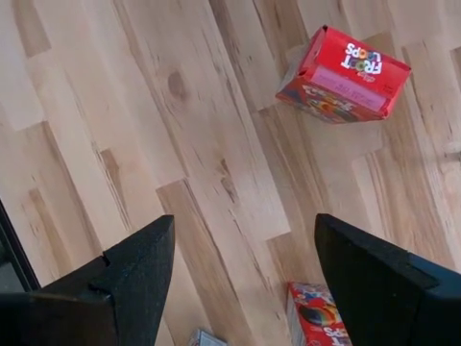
To get my fingers lined up with the red box near (344, 82), which way and how far do I move sideways?
78 mm to the right

Work out how far the red box near (344, 82) is from the camera's viewpoint.
221 mm

To have my jaws aim straight at the red box near (344, 82), which way in my camera view: up or down?
up

